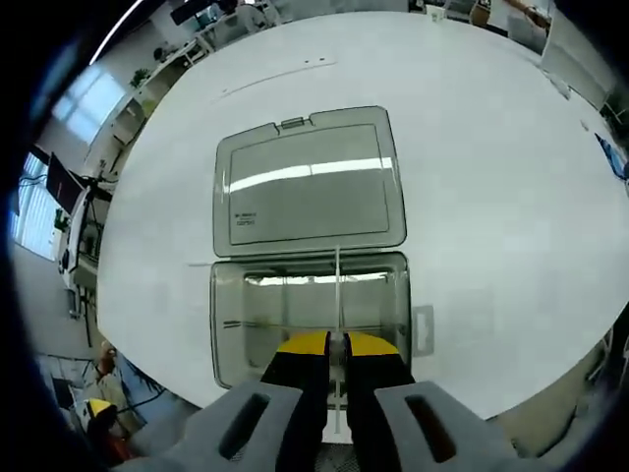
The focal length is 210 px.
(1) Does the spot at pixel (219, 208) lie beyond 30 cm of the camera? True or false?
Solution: false
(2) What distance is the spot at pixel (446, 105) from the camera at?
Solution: 22.0 cm
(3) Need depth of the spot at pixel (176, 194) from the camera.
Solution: 26.9 cm
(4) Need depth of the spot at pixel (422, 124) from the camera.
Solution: 21.7 cm
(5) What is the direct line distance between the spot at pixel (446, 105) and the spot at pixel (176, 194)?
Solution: 44.6 cm
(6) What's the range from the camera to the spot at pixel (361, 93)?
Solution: 25.0 cm
